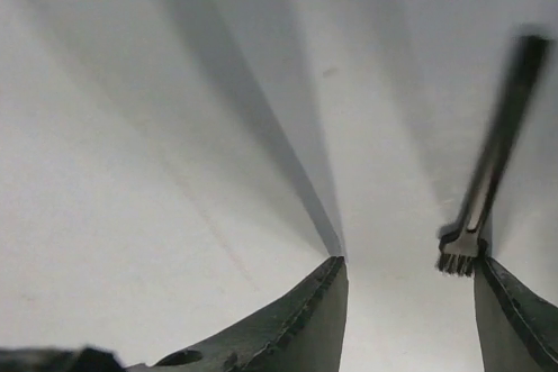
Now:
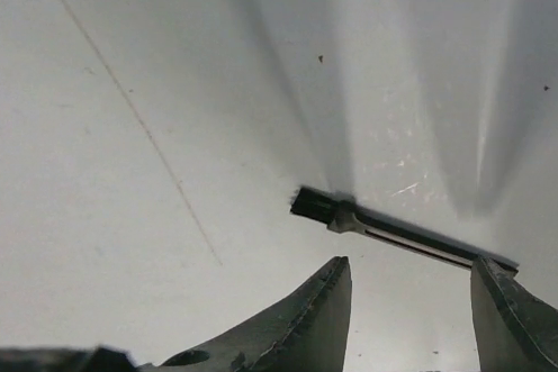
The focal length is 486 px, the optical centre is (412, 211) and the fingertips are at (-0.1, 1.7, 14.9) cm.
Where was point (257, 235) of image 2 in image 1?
[288, 260]
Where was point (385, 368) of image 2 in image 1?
out of view
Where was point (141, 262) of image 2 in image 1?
[180, 289]
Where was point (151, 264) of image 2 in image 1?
[190, 291]
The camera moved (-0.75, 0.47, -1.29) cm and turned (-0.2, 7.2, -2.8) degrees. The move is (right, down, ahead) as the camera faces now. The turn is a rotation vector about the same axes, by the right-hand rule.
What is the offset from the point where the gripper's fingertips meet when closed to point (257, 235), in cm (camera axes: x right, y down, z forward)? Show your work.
Match in image 1: (288, 260)
Lens distortion: small
Corrected for the turn = (288, 260) rotated by (0.2, -7.2, 2.8) degrees = (218, 252)
Shift in x = 218 - 257 = -39 px
Pixels from centre = 218 - 412 = -194 px
Depth = (focal length * move right - pixels from centre * move ahead) / shift = (486 * (-0.75) - (-194) * (-1.29)) / (-39) = (-364.5 - 250.26) / (-39) = -614.76 / (-39) = 15.8 cm
Right of the camera = (x - centre x) * depth / focal length = (257 - 412) * 15.8 / 486 = -5.0 cm
Down from the camera = (y - centre y) * depth / focal length = (235 - 211) * 15.8 / 486 = 0.8 cm
Offset = (right, down, depth) - fingertips = (-5.0, 0.8, 15.8) - (-0.1, 1.7, 14.9) = (-4.9, -0.9, 0.9) cm
Between the fingers? maybe
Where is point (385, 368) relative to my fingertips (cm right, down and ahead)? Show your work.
Match in image 1: out of view, so can't triangulate
Estimated depth: about 23.1 cm
Right of the camera = (x - centre x) * depth / focal length = (385 - 412) * 23.1 / 486 = -1.3 cm
Down from the camera = (y - centre y) * depth / focal length = (368 - 211) * 23.1 / 486 = 7.5 cm
Offset = (right, down, depth) - fingertips = (-1.3, 7.5, 23.1) - (-0.1, 1.7, 14.9) = (-1.2, 5.8, 8.2) cm
Between the fingers? no
